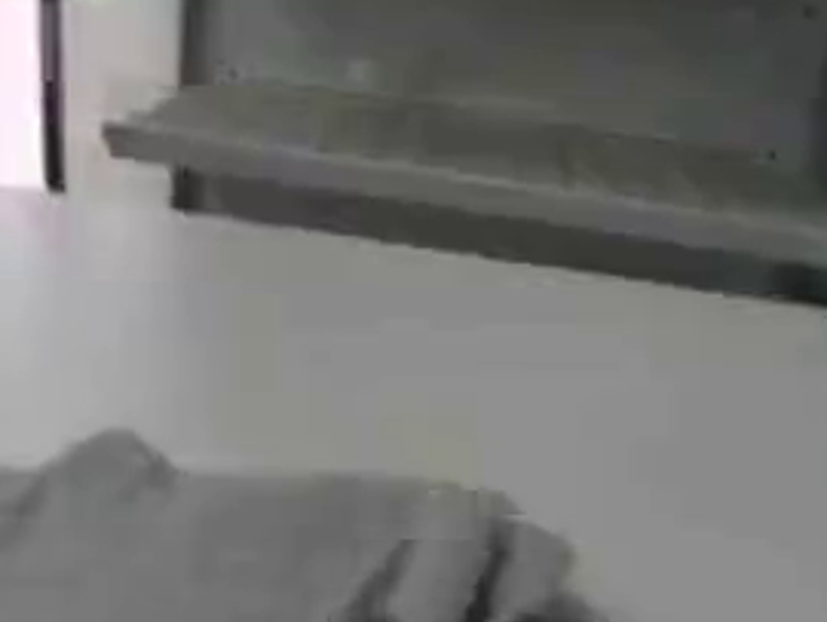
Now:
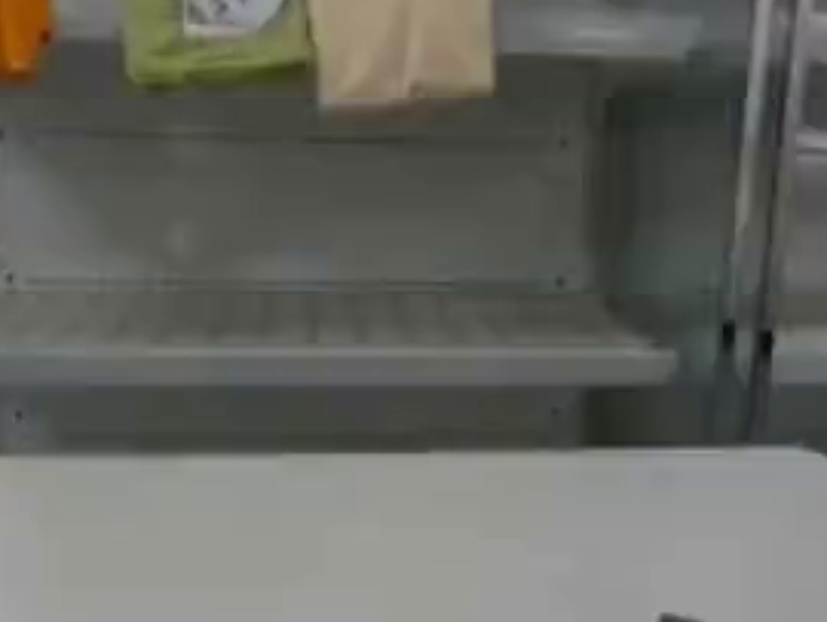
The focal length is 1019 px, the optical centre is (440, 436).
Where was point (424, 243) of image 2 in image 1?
[644, 96]
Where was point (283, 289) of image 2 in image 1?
[494, 122]
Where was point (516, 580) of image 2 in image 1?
[733, 406]
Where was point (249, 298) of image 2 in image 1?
[461, 126]
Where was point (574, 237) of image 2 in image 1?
[802, 112]
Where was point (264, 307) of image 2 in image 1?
[476, 137]
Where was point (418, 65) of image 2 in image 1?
out of view
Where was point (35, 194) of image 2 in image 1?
out of view
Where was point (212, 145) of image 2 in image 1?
out of view
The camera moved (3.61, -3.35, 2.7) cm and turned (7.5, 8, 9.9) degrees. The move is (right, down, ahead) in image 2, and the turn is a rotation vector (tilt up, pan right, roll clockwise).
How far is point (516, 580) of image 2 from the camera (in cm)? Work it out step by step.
Same point in image 1: (733, 406)
Lens distortion: small
Corrected for the turn = (733, 406) rotated by (-7.5, -8, -9.9) degrees = (587, 502)
Shift in y = 502 - 580 = -78 px
Pixels from centre = 502 - 436 = 66 px
Depth = (focal length * move down - pixels from centre * move ahead) / shift = (1019 * (-3.35) - 66 * 2.7) / (-78) = (-3413.65 - 178.2) / (-78) = -3591.85 / (-78) = 46.0 cm
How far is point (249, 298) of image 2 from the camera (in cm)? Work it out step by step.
Same point in image 1: (461, 126)
Lens distortion: small
Corrected for the turn = (461, 126) rotated by (-7.5, -8, -9.9) degrees = (279, 277)
Shift in x = 279 - 249 = 30 px
Pixels from centre = 279 - 440 = -161 px
Depth = (focal length * move right - pixels from centre * move ahead) / shift = (1019 * 3.61 - (-161) * 2.7) / 30 = (3678.59 - (-434.7)) / 30 = 4113.29 / 30 = 137.1 cm
